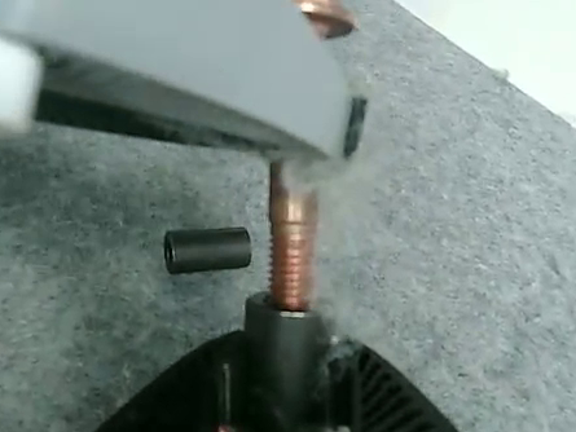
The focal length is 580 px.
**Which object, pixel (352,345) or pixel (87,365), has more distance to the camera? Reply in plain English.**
The more distant is pixel (87,365).

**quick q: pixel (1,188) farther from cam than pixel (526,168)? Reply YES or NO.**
NO

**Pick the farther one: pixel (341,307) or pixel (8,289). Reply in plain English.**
That's pixel (341,307).

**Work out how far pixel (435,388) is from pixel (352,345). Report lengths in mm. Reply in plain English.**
Around 126 mm, point to point.

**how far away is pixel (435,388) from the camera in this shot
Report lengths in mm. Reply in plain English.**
230 mm or so.

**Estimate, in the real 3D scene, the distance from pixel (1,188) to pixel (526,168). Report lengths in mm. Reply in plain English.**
Looks like 298 mm.

